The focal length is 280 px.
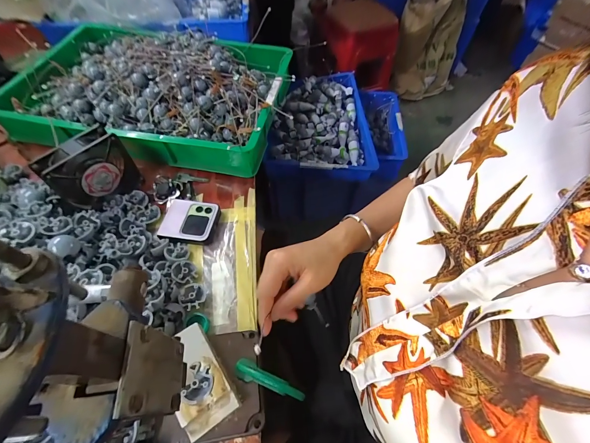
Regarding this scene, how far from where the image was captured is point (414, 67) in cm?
240.3

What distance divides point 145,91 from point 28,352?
60.0 cm

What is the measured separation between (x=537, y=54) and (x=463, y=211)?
71.09 inches

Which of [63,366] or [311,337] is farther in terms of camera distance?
[311,337]

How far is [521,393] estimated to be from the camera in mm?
168

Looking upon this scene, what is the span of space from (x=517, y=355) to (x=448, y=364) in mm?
47

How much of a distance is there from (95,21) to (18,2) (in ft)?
0.699

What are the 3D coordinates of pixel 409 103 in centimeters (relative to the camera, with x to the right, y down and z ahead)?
(96.6, -99.1, 233.7)

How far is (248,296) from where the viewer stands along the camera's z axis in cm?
42.4

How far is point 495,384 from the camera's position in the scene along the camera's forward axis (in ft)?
0.593

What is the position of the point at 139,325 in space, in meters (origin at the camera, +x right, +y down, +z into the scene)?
(-0.102, 0.068, 0.181)

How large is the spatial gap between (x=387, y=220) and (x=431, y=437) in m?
0.252

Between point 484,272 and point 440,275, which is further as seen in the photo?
point 440,275

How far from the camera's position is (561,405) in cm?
15.1

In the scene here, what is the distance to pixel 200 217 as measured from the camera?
1.598 feet

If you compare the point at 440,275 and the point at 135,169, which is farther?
the point at 135,169

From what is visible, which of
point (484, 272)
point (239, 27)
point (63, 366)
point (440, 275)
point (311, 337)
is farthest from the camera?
point (239, 27)

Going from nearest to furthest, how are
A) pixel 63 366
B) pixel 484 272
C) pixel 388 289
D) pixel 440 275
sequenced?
pixel 63 366
pixel 484 272
pixel 440 275
pixel 388 289

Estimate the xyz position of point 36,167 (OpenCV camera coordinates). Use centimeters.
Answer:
(-39.5, -8.3, 42.3)

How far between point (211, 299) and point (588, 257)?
41.0 centimetres

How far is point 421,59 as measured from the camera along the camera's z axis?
2.393 m

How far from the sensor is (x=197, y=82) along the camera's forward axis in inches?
22.94

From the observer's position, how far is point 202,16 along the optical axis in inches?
39.71
